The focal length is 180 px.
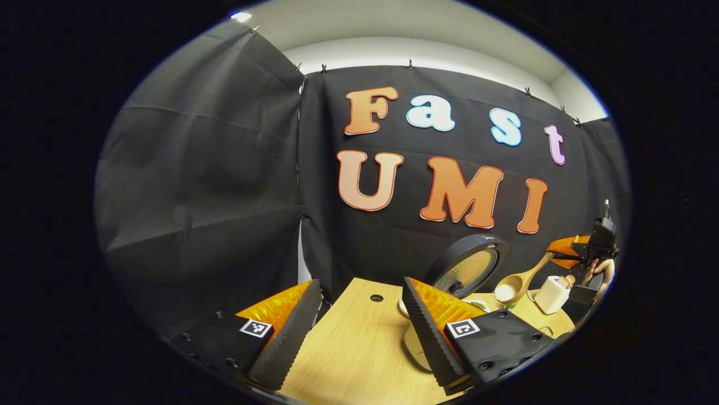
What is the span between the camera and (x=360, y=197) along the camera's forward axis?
2.944 feet

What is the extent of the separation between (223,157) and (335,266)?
941 mm

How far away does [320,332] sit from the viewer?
437mm

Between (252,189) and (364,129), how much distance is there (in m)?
0.626

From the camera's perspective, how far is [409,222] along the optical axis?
82.6cm

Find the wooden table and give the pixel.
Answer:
(359, 349)

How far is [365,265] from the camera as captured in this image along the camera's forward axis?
3.126ft

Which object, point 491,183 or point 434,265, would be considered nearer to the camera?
point 434,265

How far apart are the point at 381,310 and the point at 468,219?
60.1 cm

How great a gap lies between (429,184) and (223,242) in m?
0.898

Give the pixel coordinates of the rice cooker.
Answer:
(469, 267)

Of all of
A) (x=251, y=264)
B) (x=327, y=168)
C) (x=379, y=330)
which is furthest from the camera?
(x=327, y=168)

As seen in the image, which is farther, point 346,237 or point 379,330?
point 346,237

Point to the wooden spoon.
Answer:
(519, 284)

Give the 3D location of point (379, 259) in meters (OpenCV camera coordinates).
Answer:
(0.102, 0.318, 0.912)

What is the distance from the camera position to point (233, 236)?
551mm

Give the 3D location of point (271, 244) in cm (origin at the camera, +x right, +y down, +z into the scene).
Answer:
(-43.3, 21.0, 77.8)

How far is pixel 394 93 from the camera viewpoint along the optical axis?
2.531ft

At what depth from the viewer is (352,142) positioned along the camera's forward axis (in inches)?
34.36

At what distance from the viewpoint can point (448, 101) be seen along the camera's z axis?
0.695 m
